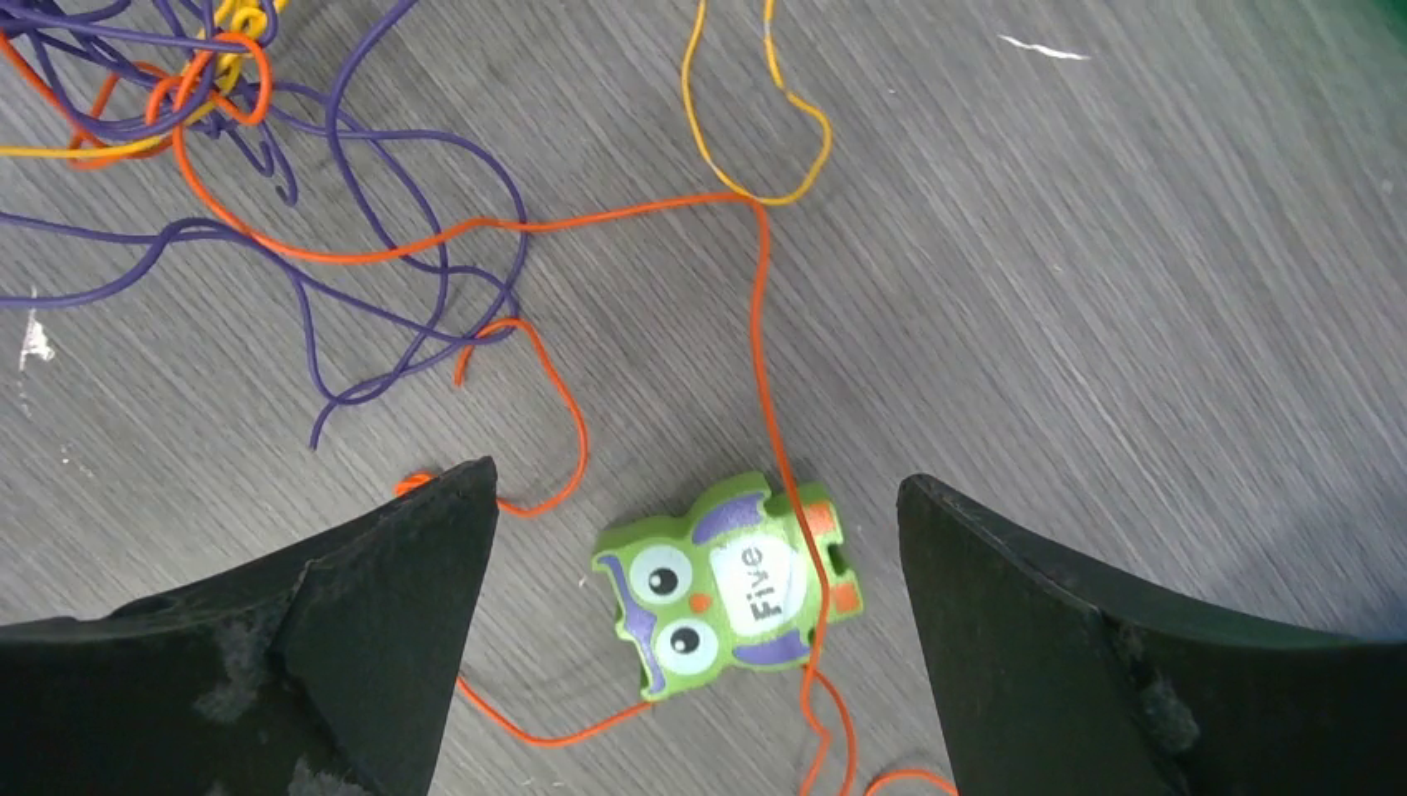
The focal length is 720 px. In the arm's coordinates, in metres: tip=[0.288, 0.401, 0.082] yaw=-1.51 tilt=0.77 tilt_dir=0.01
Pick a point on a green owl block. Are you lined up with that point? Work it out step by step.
Green owl block: at (710, 572)
Where the gripper would land if lowered vertically: (685, 433)
Gap right in the image ≈ 0.007 m
Gap up in the image ≈ -0.036 m
Image right, in the arm's axes = (cos(yaw), sin(yaw)) = (cos(-1.51), sin(-1.51)) = (0.061, -0.998)
Image up, in the arm's axes = (-sin(yaw), cos(yaw)) = (0.998, 0.061)
Move = gap right * image right + gap up * image up = 0.007 * (0.061, -0.998) + (-0.036) * (0.998, 0.061) = (-0.036, -0.009) m
Goal = tip + move = (0.288, 0.401) + (-0.036, -0.009) = (0.252, 0.392) m
Length of the move = sqrt((-0.036)^2 + (-0.009)^2) = 0.037 m
Lined up (within 0.02 m)? 0.037 >= 0.02, so no
